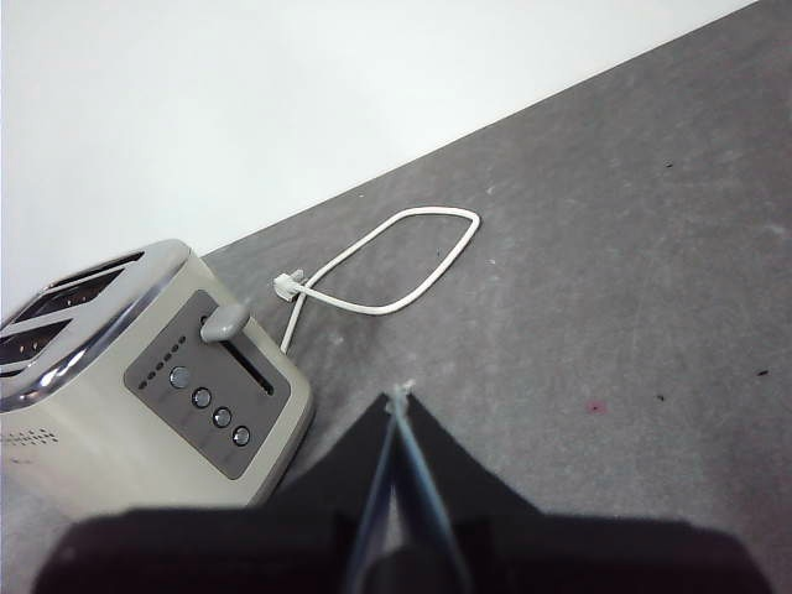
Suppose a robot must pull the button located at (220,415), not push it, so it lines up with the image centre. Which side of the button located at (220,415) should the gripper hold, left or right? right
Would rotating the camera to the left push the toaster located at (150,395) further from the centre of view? no
